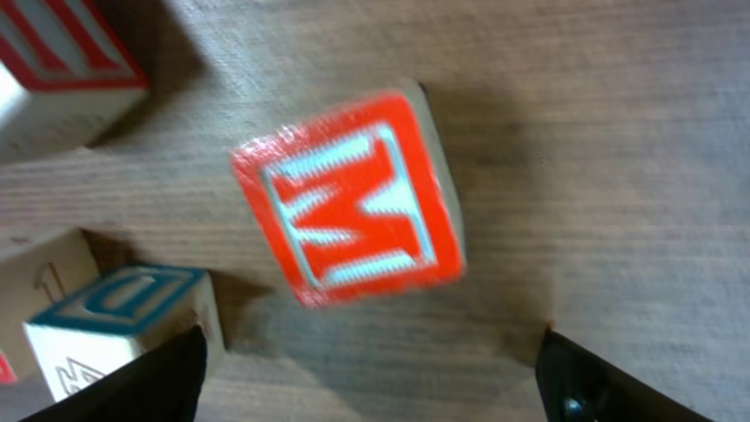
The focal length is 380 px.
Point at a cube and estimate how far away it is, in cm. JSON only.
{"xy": [345, 181], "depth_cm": 5.7}
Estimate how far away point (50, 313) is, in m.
0.088
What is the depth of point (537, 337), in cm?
9.4
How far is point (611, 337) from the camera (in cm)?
9.1
